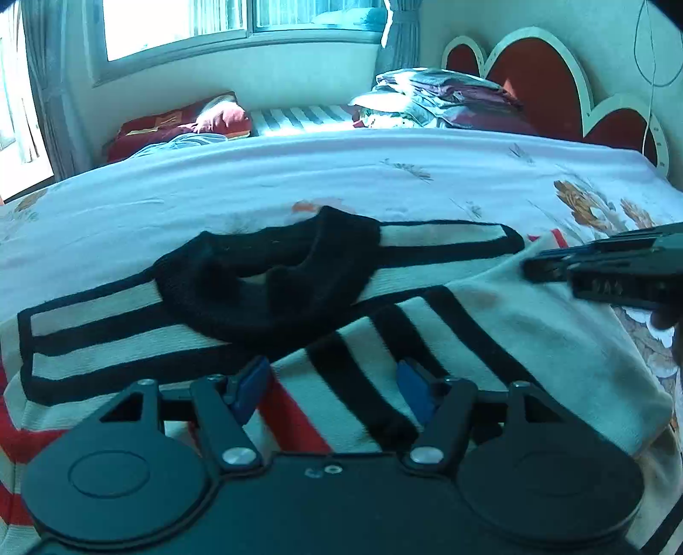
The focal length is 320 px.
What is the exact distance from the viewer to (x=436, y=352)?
0.163m

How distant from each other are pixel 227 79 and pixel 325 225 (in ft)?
5.352

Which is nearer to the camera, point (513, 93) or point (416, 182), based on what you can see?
point (416, 182)

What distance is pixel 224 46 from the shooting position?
1221 mm

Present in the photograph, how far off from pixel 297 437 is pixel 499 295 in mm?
147

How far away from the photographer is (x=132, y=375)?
14.8cm

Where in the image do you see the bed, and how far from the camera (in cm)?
(299, 171), 31.7 cm

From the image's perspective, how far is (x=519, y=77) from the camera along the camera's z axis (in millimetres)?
1057

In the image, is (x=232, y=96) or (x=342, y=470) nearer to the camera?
(x=342, y=470)

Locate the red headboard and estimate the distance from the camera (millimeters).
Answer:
[538,77], 958 millimeters

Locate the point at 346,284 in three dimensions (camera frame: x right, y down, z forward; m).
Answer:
(0.008, -0.003, 0.201)

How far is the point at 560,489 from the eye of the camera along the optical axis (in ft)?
0.136

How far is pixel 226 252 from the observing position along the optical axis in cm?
21.3

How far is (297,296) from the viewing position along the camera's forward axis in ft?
0.624

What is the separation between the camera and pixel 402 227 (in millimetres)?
242

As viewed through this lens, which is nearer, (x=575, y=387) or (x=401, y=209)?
(x=575, y=387)

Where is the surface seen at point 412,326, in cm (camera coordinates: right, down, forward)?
(4.3, 2.0, 17.1)

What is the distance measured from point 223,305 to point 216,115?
1.246 meters

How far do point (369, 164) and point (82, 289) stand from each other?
1.010 ft

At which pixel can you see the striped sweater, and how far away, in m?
(384, 342), 0.164 m
